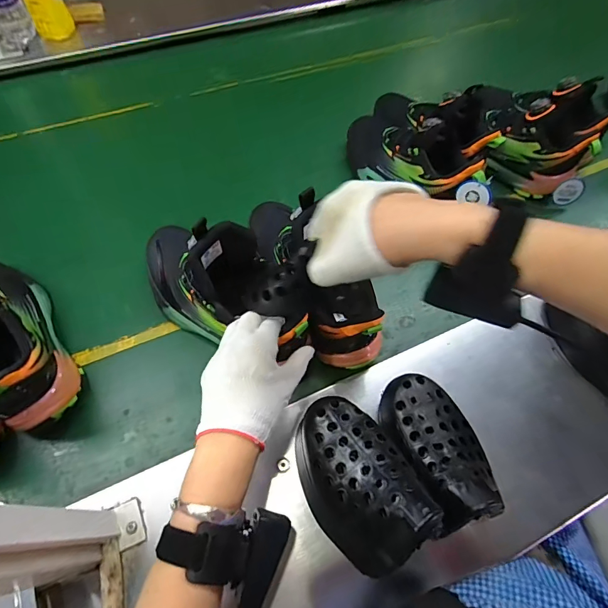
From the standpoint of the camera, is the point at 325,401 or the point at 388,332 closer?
the point at 325,401

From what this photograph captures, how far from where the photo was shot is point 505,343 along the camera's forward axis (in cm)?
49.1

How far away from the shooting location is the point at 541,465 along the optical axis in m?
0.437

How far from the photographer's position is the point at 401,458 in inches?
13.20

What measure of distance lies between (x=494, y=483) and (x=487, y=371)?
152 millimetres

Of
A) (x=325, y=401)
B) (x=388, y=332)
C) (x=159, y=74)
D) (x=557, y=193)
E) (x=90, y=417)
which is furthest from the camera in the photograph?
(x=159, y=74)

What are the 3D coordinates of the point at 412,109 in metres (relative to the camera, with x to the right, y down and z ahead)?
(0.180, -0.321, 0.652)

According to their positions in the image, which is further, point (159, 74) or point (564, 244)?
point (159, 74)

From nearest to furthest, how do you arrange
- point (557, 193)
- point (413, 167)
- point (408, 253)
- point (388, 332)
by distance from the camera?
point (408, 253)
point (388, 332)
point (413, 167)
point (557, 193)

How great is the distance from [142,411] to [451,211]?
1.336 ft

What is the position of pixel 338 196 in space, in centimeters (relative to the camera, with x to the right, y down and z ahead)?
(2.6, -8.0, 29.2)

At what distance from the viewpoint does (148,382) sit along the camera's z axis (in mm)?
487

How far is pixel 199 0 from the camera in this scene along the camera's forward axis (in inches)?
83.75

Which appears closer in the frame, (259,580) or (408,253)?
(408,253)

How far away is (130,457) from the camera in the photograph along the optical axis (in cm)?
44.0

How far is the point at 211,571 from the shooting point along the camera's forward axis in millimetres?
265

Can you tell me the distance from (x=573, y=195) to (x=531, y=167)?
0.292ft

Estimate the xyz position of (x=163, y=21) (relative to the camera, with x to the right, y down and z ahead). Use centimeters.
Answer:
(-73.7, -148.3, 209.7)

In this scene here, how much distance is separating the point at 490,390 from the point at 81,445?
0.487 m

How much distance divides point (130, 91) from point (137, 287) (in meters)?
0.585

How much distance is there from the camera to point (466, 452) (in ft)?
1.182

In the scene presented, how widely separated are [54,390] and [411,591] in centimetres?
43.0

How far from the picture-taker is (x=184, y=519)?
0.275 m
